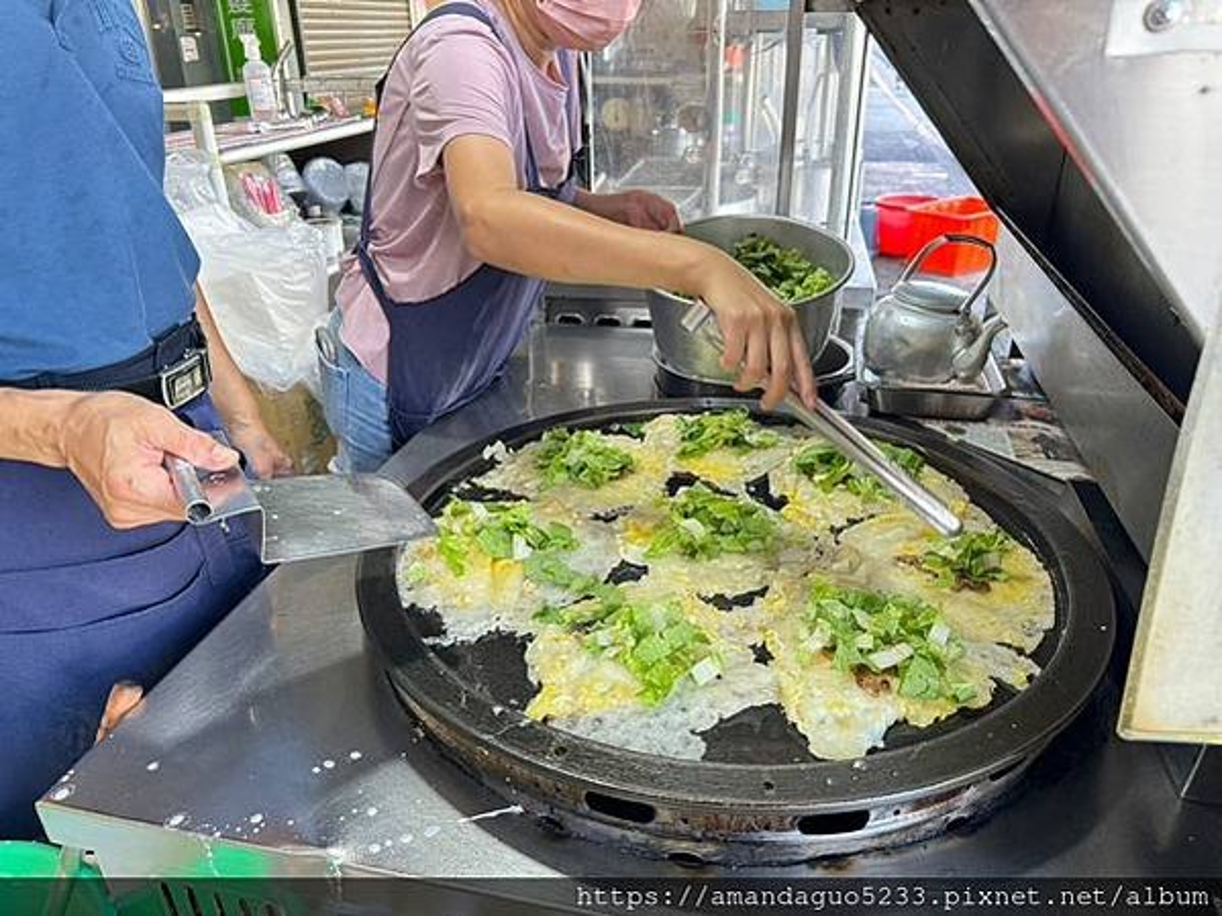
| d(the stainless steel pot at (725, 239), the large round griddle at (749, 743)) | 31.3 inches. |
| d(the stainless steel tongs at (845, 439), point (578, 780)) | 16.6 inches. |
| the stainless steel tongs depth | 43.5 inches. |
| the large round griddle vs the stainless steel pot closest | The large round griddle. |
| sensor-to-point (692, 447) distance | 52.3 inches. |
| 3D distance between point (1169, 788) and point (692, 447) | 23.3 inches. |
